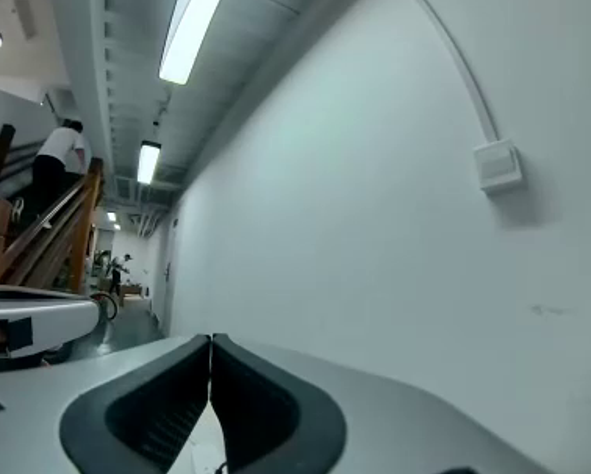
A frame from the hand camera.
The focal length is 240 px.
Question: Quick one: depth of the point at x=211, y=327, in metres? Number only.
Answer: 1.53

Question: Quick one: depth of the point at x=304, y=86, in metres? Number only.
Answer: 1.01

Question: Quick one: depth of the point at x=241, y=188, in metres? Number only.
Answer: 1.45

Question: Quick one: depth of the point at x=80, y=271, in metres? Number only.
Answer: 1.86

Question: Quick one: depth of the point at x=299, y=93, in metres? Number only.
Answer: 1.05

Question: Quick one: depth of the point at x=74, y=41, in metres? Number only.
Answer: 0.70

